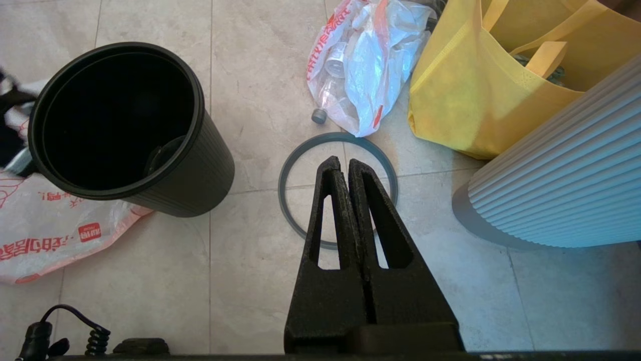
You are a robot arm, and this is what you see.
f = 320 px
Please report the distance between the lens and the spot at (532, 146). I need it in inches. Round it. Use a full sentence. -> In this image, the depth of the spot at (532, 146) is roughly 16 in.
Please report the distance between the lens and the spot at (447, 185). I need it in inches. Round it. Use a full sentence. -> In this image, the depth of the spot at (447, 185) is roughly 27 in.
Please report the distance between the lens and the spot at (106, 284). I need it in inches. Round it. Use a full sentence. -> In this image, the depth of the spot at (106, 284) is roughly 25 in.
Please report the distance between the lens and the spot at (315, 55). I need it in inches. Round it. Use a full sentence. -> In this image, the depth of the spot at (315, 55) is roughly 28 in.
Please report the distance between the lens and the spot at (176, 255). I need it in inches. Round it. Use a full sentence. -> In this image, the depth of the spot at (176, 255) is roughly 26 in.
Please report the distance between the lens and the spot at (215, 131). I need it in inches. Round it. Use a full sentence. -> In this image, the depth of the spot at (215, 131) is roughly 21 in.
